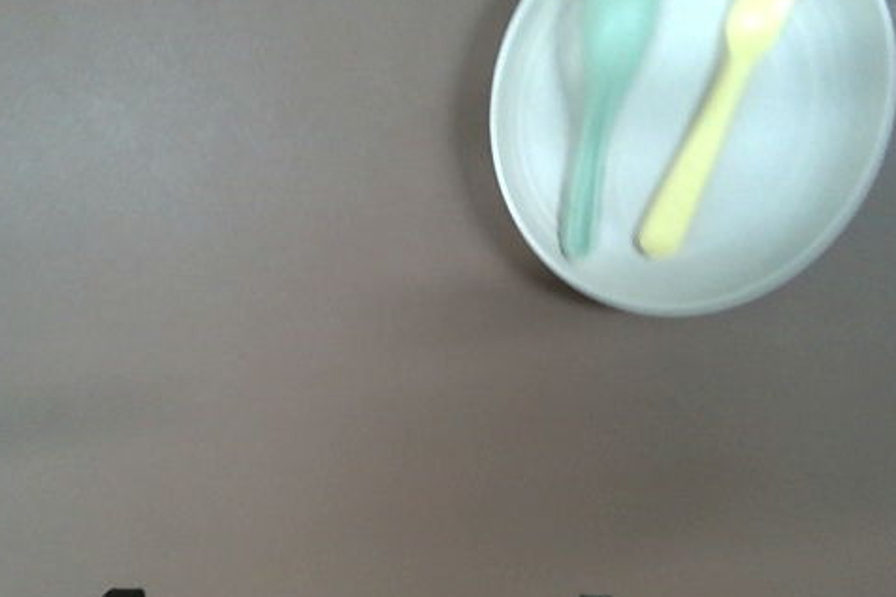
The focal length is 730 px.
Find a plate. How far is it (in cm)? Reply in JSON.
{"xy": [799, 164], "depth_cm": 38.7}
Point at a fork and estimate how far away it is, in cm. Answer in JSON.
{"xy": [755, 17], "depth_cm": 35.9}
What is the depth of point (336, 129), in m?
0.375
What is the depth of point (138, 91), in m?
0.365
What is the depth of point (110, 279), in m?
0.393
